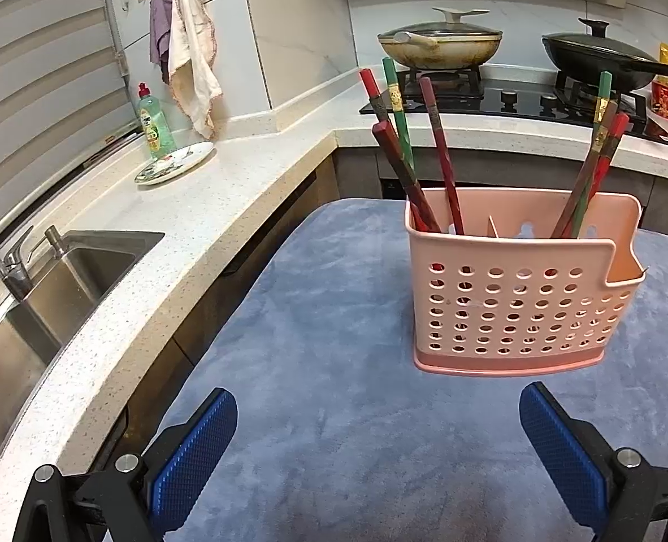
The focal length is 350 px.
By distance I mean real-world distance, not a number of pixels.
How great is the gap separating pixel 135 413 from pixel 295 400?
189 mm

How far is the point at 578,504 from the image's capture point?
0.05m

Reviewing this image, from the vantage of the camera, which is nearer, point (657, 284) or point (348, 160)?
point (657, 284)

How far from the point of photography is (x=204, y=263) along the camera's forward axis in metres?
0.41

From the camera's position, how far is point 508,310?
8.67 inches

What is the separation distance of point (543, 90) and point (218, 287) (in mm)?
976

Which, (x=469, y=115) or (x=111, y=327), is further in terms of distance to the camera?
(x=469, y=115)

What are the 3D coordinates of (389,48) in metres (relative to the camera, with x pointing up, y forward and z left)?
(0.555, 0.728, -0.121)

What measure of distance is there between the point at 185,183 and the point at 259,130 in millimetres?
226

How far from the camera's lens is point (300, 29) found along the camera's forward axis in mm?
739

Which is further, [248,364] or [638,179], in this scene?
[638,179]

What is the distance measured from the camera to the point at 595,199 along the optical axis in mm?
207

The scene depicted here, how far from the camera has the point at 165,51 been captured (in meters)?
0.61

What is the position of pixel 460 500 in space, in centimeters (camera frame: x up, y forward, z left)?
(-16.6, 19.8, -8.6)

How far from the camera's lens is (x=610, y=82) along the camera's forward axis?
15.1 cm

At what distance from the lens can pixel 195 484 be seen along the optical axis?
0.08m

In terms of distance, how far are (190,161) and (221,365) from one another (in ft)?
1.74
